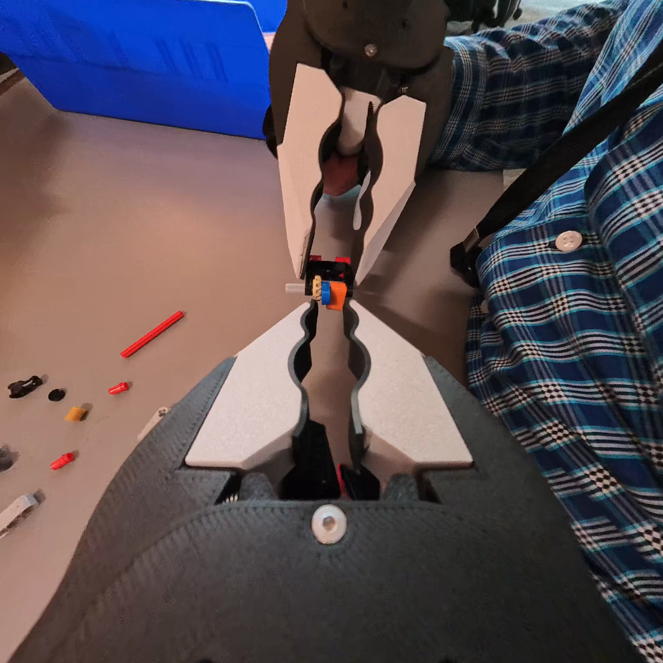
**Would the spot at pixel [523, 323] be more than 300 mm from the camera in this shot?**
No.

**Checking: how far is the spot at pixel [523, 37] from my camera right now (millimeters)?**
Maybe 220 mm.

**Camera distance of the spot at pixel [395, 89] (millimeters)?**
Somewhere near 147 mm.

